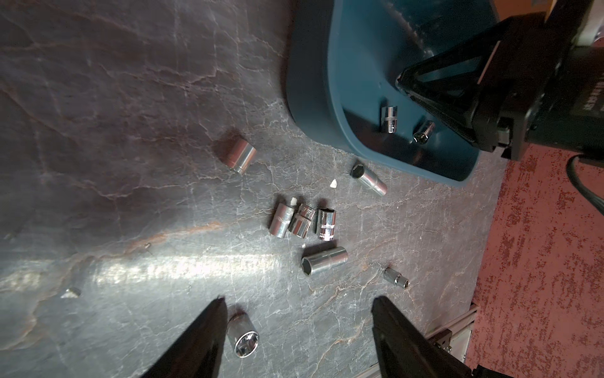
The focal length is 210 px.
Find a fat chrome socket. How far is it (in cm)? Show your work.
Location: (326, 215)
Edge pixels: (324, 240), (327, 208)
Apparent size = sqrt((327 - 324)^2 + (240 - 208)^2) = 32 px
Real size ≈ 2.8 cm
Distance from the camera = focal length * real size / apparent size = 210 * 2.8 / 32 = 18.4 cm
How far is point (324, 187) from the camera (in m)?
0.204
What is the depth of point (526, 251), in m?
0.552
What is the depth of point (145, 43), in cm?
11.4
